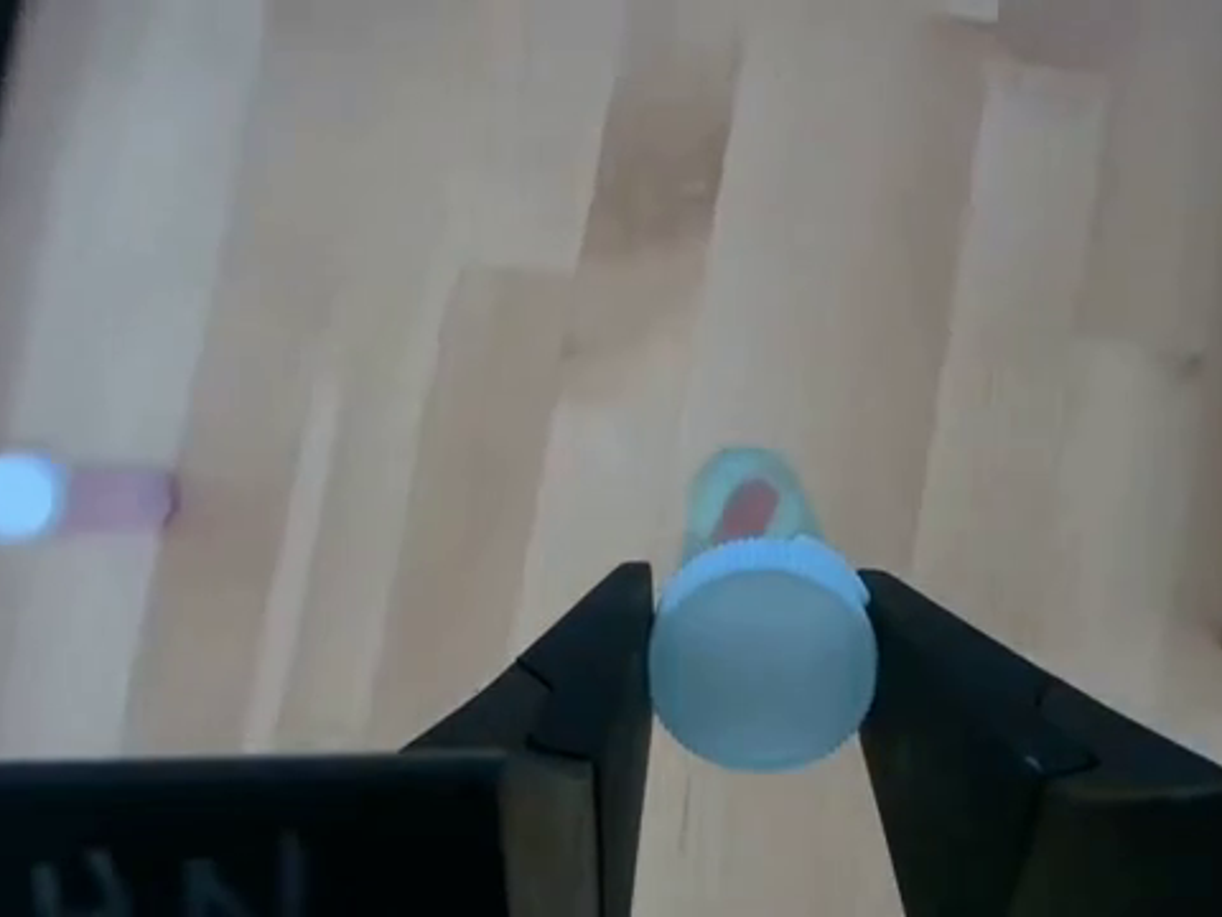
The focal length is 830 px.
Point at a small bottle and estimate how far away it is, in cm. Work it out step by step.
Position in the image: (765, 635)
Endpoints: (662, 590), (870, 636)
Apparent span = √((870 − 662)² + (636 − 590)²) = 213 px
Actual span ≈ 2.3 cm
Depth = focal length × actual span / apparent span = 830 × 2.3 / 213 = 9.0 cm
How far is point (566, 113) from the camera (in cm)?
31.8
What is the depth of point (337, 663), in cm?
30.8
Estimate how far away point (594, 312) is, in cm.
31.3
